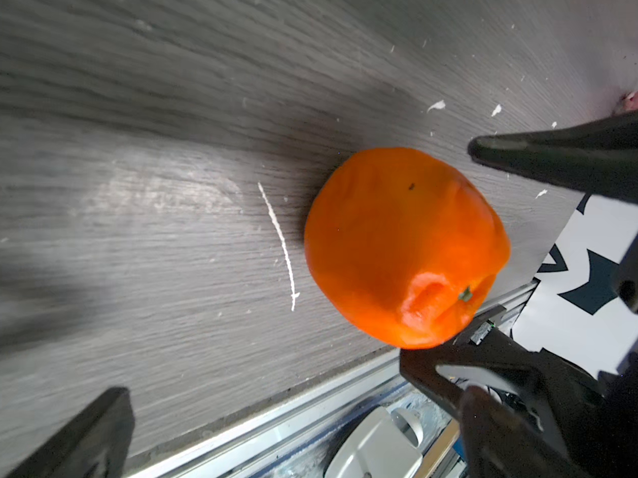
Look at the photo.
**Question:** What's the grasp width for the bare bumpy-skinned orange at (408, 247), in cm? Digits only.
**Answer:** 7.1

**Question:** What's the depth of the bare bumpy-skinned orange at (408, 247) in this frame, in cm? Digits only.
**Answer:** 10.9

